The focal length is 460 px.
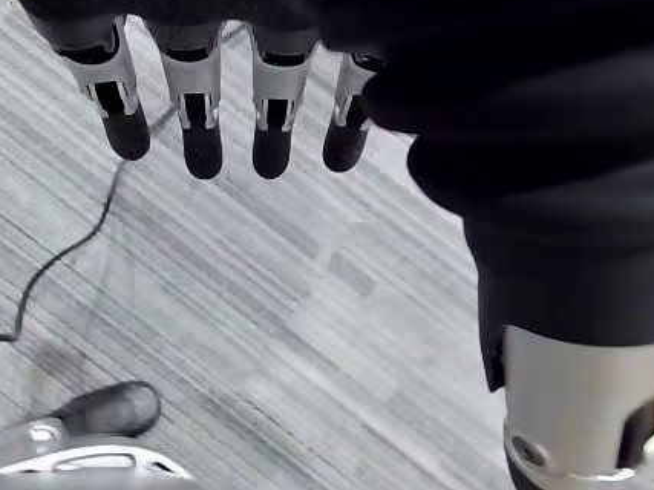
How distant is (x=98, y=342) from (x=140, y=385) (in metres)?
0.073

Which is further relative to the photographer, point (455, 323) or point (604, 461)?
point (455, 323)

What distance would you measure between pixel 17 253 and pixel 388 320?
0.475m

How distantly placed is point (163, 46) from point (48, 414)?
525mm

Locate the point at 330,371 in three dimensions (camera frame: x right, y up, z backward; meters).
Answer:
(0.002, -0.162, -0.599)

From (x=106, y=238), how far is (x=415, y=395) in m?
0.448

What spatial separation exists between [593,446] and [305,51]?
11.2cm

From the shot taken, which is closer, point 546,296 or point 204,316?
point 546,296

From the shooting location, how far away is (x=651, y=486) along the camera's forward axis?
2.210 feet

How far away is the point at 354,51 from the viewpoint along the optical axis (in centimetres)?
6.6

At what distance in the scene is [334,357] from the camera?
60.4cm

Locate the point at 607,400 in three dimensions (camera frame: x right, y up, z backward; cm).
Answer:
(4.0, -2.2, -7.0)

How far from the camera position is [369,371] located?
2.008 ft

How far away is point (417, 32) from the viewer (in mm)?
56

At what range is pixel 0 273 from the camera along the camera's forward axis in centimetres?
52.7

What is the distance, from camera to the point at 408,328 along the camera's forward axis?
636 millimetres

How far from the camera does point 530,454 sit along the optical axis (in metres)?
0.084

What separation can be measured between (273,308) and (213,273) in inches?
3.54

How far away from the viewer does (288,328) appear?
1.961 ft

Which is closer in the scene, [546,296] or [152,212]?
[546,296]

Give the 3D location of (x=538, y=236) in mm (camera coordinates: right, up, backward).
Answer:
(25, 1, -58)
